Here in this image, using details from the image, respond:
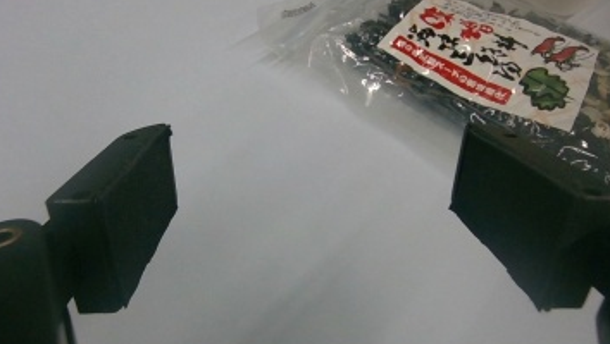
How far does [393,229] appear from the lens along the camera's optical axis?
0.191 metres

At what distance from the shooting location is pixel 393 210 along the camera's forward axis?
0.648 feet

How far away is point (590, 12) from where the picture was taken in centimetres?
33.1

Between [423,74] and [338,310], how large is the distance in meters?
0.154

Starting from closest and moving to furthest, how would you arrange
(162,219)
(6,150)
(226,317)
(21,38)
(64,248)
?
(64,248) < (162,219) < (226,317) < (6,150) < (21,38)

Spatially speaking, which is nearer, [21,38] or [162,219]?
[162,219]

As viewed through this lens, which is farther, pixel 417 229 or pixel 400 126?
pixel 400 126

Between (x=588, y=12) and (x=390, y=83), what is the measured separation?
0.235m

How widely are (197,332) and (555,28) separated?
12.04 inches

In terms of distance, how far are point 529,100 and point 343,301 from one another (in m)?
0.162

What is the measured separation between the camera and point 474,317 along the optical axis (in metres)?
0.171

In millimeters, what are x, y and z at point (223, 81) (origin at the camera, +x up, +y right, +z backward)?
(58, -52, -235)

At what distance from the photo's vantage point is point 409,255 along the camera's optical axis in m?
0.184

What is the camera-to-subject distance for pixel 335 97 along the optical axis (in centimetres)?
23.8

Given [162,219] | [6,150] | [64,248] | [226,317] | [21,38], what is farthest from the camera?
[21,38]

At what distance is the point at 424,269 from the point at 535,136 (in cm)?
9.9

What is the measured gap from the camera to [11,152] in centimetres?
18.9

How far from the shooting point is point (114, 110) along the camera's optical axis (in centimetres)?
21.2

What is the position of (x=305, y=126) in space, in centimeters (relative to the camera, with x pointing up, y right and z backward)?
(2.7, 0.0, -22.2)

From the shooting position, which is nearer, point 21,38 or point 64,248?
point 64,248

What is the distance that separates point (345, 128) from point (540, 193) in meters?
0.152

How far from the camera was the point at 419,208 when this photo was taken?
20.0 cm

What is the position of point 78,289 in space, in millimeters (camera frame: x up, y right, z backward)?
(-23, -44, -71)
